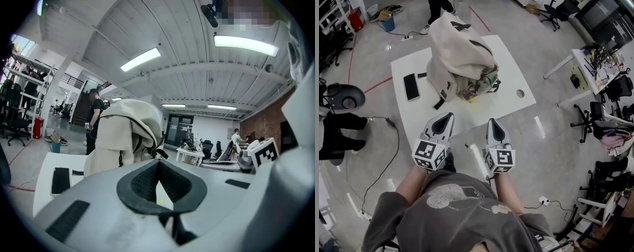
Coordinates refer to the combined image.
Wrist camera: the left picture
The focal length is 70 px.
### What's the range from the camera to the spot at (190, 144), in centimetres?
156.3 centimetres

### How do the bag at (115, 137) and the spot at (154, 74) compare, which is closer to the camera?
the bag at (115, 137)

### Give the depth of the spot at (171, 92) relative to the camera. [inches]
122.3 inches

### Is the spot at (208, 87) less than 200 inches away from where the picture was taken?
yes

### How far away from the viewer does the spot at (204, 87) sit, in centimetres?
220.8 centimetres

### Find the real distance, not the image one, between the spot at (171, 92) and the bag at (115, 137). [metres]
3.323 metres

